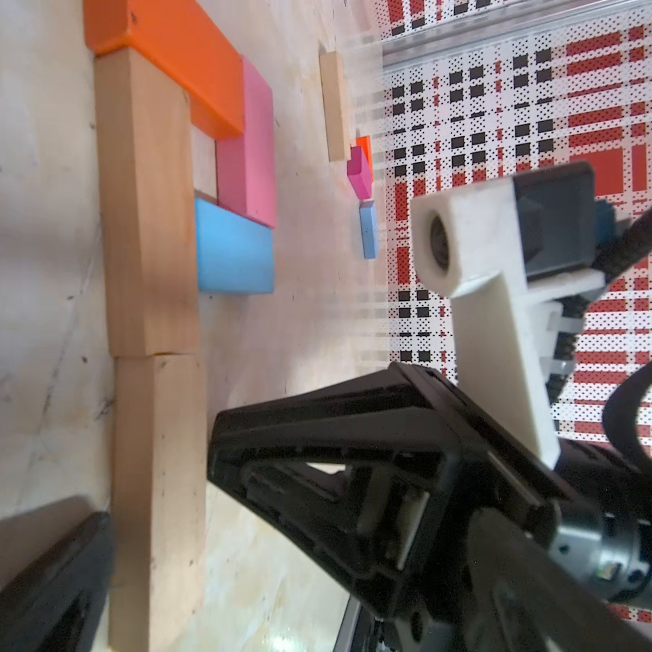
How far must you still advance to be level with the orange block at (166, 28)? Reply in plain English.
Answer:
In the gripper's forward direction, the gap from the tips to the orange block at (166, 28) measures 6.4 centimetres.
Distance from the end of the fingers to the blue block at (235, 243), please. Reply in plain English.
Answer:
The separation between the fingertips and the blue block at (235, 243) measures 9.1 centimetres.
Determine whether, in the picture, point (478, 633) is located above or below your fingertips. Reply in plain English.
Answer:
Point (478, 633) appears below the fingertips in the picture.
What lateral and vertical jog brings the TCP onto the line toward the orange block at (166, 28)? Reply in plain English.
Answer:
The alignment correction needed for the orange block at (166, 28) in the gripper's frame is 3.4 centimetres to the left and 11.1 centimetres up.
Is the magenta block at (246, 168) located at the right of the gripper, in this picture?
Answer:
Nope.
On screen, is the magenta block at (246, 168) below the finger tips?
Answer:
Nope.
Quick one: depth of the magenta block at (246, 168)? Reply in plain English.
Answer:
The magenta block at (246, 168) lies at roughly 14.7 centimetres from the camera.
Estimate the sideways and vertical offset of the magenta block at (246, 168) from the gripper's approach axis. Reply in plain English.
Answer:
In the gripper frame, pointing the fingers straight at the magenta block at (246, 168) calls for a shift of 1.7 centimetres to the left and 7.3 centimetres up.
